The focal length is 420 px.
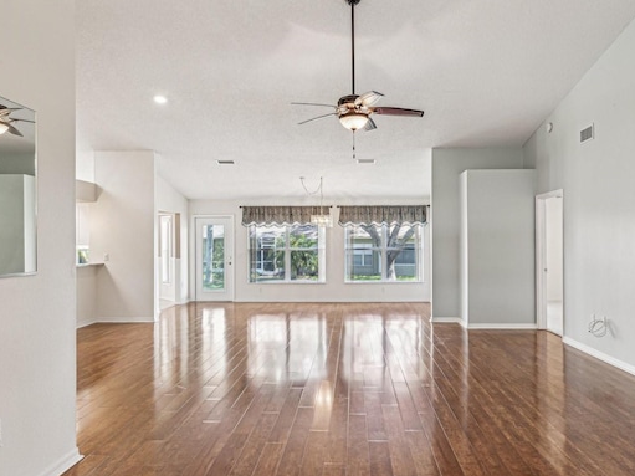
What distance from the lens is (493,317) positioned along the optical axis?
6173 mm

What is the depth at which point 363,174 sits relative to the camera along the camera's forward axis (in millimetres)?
7899

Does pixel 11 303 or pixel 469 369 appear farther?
pixel 469 369

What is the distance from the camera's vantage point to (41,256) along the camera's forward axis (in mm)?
2385

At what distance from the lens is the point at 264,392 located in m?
3.70

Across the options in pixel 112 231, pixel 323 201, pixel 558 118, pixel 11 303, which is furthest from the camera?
pixel 323 201

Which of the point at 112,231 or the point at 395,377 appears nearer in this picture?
the point at 395,377

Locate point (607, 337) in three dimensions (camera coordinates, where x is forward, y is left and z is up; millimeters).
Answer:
(4419, -3124, -1071)

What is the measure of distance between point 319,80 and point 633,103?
321cm

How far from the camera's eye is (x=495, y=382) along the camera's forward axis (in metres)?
3.83

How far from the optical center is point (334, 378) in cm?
403

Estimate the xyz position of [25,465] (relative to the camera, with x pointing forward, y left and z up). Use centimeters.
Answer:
(225, 146, -114)

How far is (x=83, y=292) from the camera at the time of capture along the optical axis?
6818 mm

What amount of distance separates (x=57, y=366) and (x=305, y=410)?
66.0 inches

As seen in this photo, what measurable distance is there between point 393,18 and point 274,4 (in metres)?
1.08

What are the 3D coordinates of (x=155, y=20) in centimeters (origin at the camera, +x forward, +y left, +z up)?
(393, 147, 199)

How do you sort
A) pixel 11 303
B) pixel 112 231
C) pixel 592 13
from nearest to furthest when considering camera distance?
pixel 11 303, pixel 592 13, pixel 112 231

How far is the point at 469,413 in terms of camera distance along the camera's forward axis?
10.3ft

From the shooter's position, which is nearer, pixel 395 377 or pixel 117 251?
pixel 395 377

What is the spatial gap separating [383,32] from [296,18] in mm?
842

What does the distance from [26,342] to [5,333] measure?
156 millimetres

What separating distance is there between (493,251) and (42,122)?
5.64m

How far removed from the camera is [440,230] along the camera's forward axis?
6.64 meters
